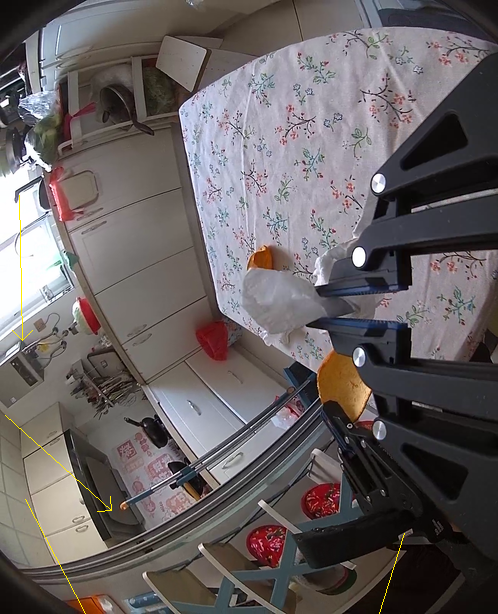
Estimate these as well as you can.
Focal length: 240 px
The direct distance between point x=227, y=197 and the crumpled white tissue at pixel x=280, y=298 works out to 12.3 in.
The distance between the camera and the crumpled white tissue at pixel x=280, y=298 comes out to 4.6 in.
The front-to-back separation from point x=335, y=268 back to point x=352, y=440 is 2.5 in.
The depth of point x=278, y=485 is 20.7 in.
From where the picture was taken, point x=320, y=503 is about 14.6 in away.
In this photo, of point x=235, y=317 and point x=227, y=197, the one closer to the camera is point x=227, y=197.
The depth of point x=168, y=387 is 56.6 in.
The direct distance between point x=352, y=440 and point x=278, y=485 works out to 21.1 in.
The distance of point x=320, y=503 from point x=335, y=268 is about 21.2 in.
